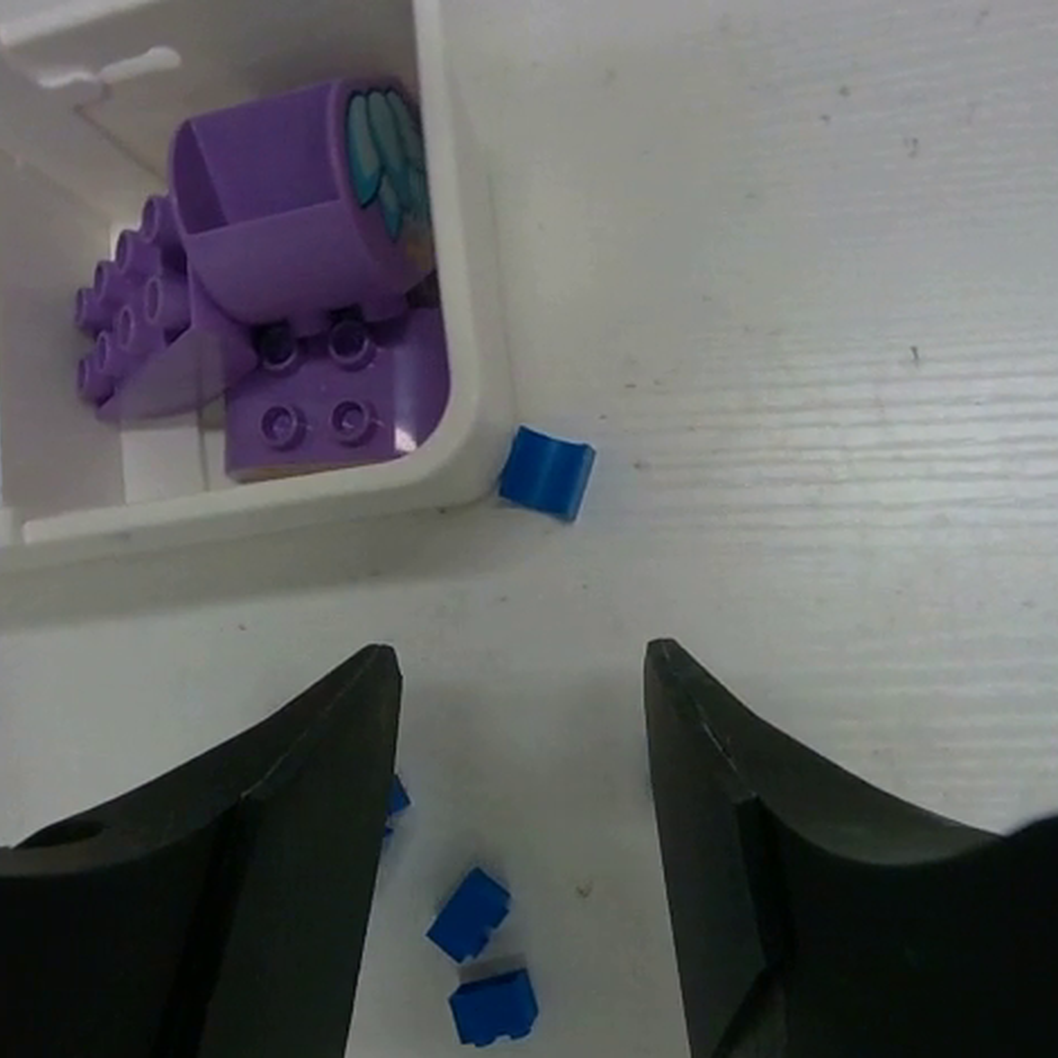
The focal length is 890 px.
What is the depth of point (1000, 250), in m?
0.178
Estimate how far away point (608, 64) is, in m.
0.200
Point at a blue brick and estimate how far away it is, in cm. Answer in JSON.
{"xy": [473, 912], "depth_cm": 18.7}
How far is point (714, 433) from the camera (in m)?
0.189
